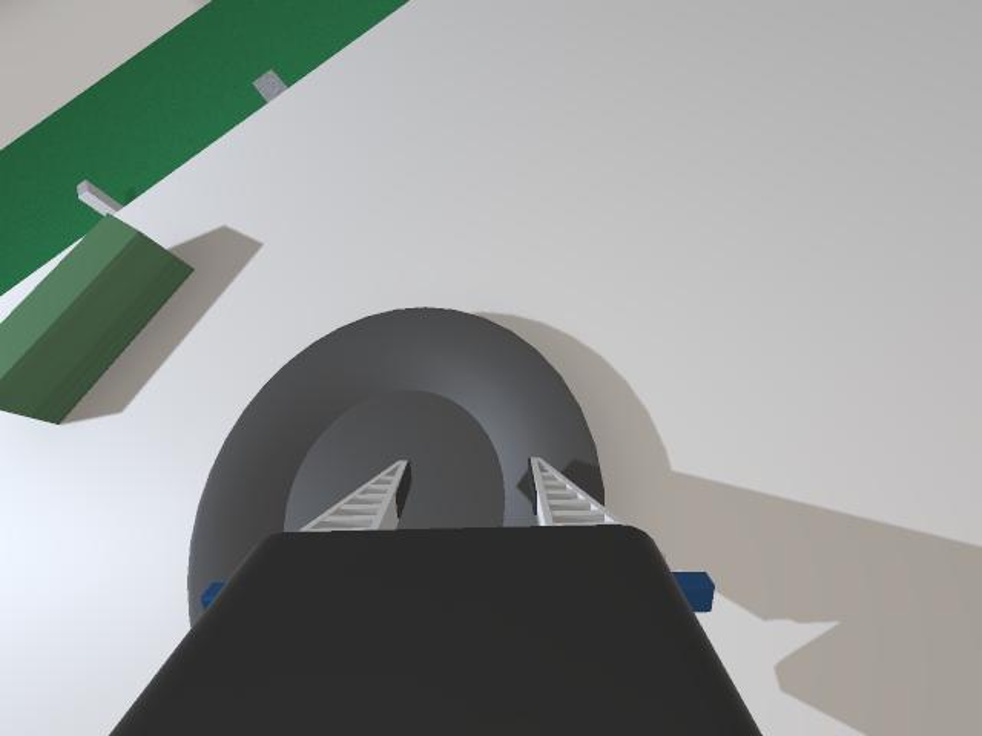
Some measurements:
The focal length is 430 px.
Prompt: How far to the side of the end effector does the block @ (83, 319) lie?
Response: left by 26.8 cm

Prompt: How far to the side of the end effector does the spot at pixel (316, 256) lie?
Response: left by 11.3 cm

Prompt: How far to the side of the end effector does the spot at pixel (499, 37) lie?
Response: right by 1.8 cm

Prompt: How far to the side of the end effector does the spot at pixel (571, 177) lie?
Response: right by 6.0 cm

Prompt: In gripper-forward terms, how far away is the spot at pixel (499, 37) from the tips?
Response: 25.4 cm

